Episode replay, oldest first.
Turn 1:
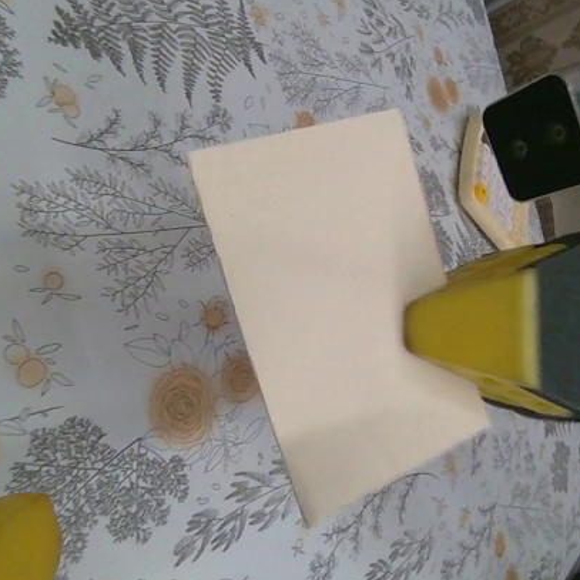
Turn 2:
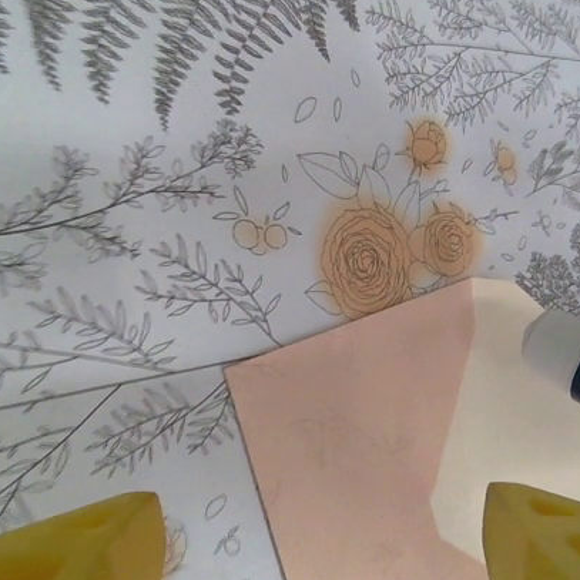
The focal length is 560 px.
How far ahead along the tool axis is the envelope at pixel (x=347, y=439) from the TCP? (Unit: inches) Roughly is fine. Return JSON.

{"estimate_in": 3}

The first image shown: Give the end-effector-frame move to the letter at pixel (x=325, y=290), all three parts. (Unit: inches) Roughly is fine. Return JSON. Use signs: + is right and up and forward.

{"right_in": 0, "up_in": 0, "forward_in": 3}

